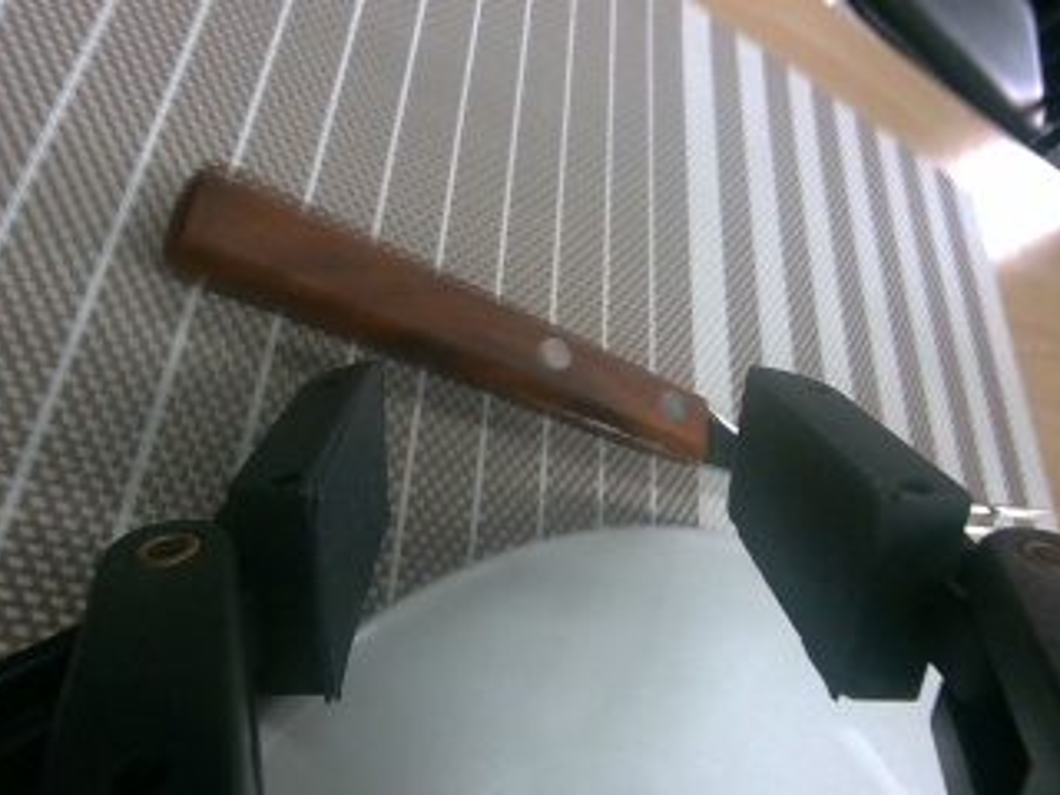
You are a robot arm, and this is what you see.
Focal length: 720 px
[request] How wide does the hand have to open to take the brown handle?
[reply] 1.6 cm.
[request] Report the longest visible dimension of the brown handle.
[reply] 10.4 cm.
